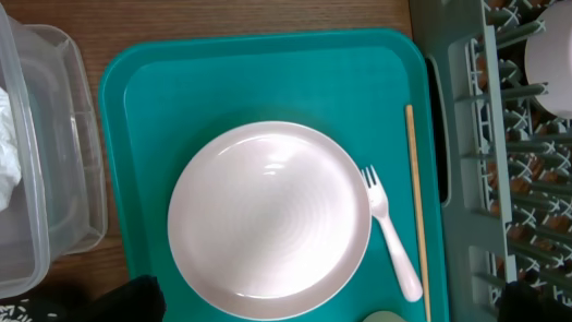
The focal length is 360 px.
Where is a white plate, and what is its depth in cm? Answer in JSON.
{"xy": [271, 218], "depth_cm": 34.4}
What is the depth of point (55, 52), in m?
0.29
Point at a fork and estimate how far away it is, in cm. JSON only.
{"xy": [408, 277], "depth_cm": 37.6}
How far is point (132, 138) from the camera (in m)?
0.31
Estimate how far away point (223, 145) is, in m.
0.32
